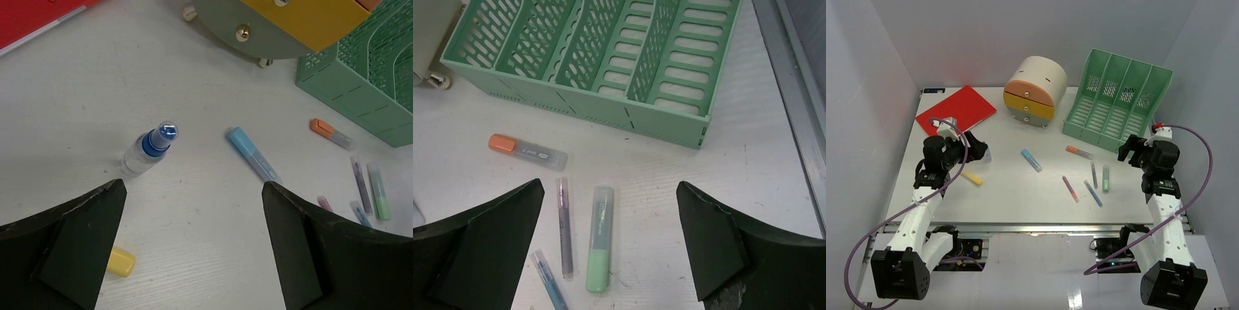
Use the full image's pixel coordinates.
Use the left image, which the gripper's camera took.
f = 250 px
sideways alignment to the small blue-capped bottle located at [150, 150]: 1.6 inches left.
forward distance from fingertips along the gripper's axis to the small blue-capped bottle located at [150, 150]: 2.5 inches.
